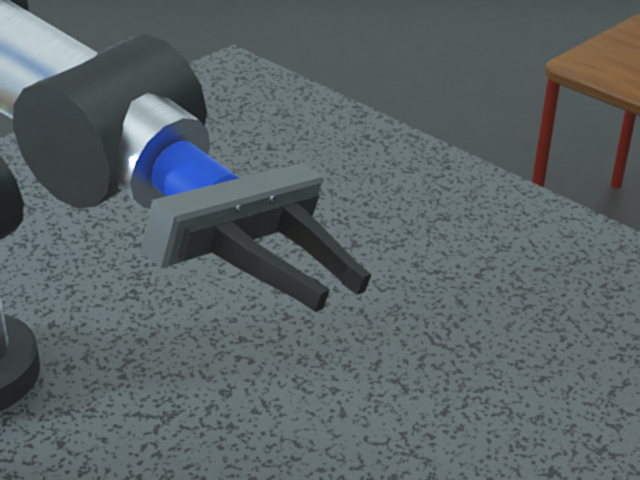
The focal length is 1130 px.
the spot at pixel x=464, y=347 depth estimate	1.178 m
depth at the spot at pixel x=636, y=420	1.094 m
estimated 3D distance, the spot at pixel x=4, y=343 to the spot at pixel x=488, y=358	0.485 m
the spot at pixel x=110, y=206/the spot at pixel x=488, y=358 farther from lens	the spot at pixel x=110, y=206
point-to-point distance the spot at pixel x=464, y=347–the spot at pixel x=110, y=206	0.480 m
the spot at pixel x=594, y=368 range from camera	1.155 m
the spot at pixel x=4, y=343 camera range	1.095 m
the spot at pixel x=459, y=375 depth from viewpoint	1.142 m
